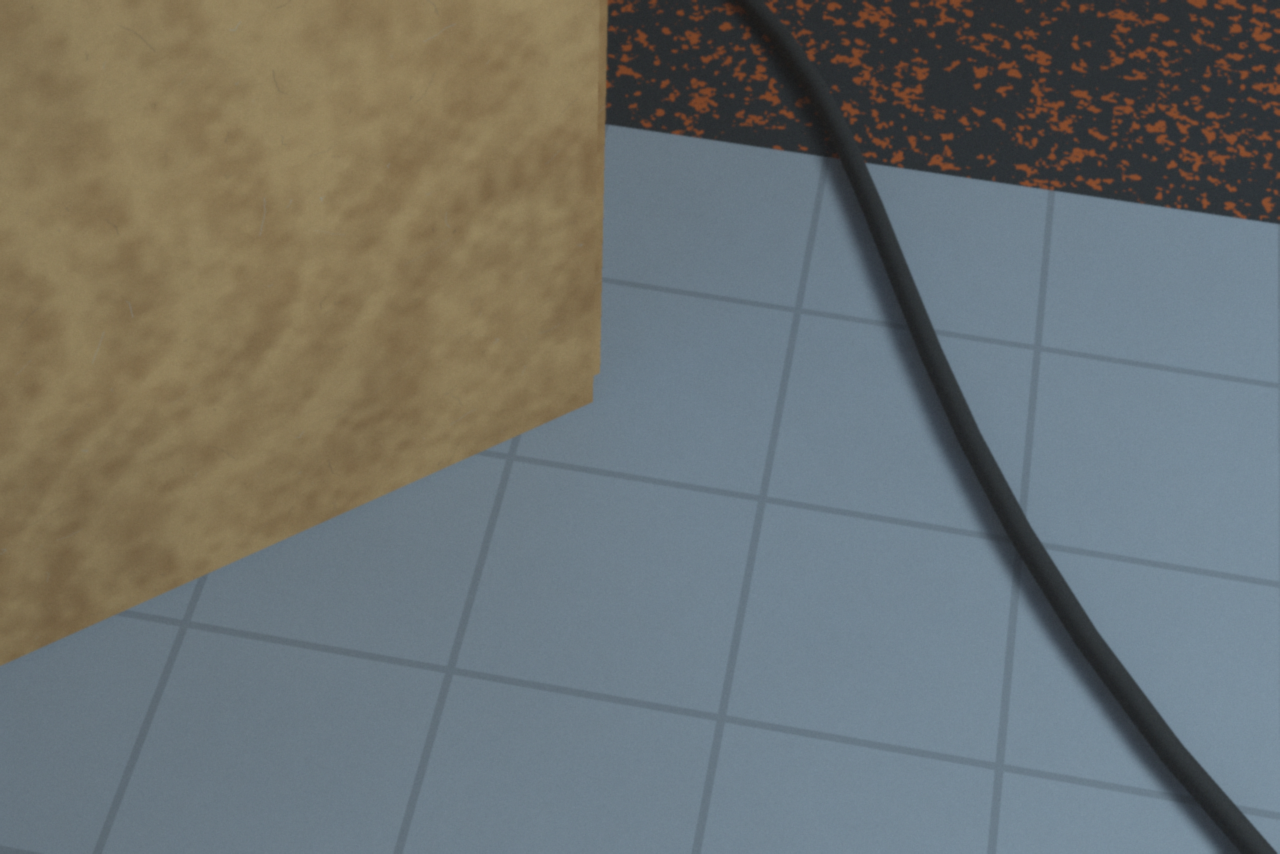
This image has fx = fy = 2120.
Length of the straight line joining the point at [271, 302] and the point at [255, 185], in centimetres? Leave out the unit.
1.9
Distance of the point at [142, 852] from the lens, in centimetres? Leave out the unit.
24.8
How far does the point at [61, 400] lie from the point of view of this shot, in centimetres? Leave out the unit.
23.6
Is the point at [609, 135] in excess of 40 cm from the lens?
no
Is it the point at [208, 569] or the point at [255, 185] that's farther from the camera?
point at [208, 569]
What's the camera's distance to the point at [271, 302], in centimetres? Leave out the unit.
24.3
